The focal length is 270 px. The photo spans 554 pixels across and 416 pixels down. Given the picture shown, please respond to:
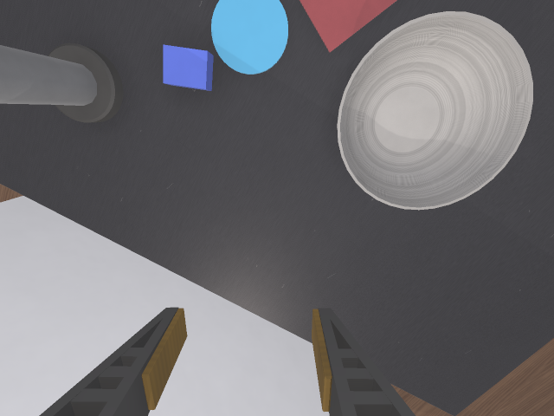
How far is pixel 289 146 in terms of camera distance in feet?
1.175

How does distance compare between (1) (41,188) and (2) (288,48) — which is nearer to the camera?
(2) (288,48)

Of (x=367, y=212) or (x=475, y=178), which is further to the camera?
(x=367, y=212)

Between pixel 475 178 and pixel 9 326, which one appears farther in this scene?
pixel 9 326

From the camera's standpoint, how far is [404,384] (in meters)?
0.487

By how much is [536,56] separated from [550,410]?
7.128 ft

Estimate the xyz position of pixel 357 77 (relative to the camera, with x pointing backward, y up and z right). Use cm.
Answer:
(-29.0, 14.2, 8.8)

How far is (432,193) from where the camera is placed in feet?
1.064

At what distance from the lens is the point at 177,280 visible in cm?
61.7

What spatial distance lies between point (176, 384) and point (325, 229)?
0.346 metres

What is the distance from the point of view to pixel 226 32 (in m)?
0.315

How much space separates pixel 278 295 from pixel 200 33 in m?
0.383

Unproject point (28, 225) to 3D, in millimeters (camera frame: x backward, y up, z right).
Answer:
(-530, -35, -494)

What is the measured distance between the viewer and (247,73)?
1.077 ft

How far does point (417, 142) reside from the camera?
345 mm

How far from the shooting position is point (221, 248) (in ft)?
1.360

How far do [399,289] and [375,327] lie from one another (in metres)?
0.082

